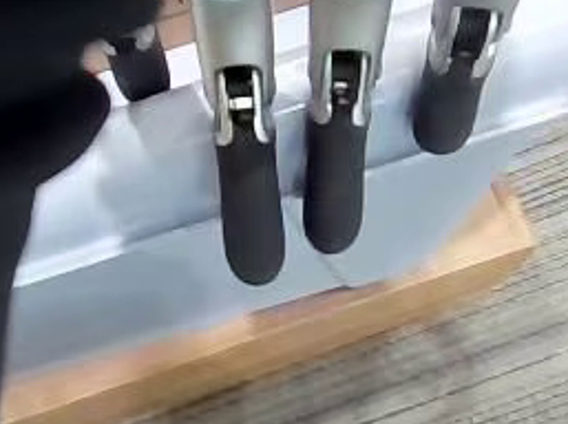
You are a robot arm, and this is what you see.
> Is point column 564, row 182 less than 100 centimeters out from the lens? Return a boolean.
true
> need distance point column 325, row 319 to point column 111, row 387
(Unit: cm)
Straight line: 14.4 centimeters.
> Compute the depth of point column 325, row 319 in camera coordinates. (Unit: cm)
It's 45.5 centimeters away.
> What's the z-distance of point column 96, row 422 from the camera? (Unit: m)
Roughly 0.526 meters from the viewpoint.
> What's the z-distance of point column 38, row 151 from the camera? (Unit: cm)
Its depth is about 6.5 centimeters.
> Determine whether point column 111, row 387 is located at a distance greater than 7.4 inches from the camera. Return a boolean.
true
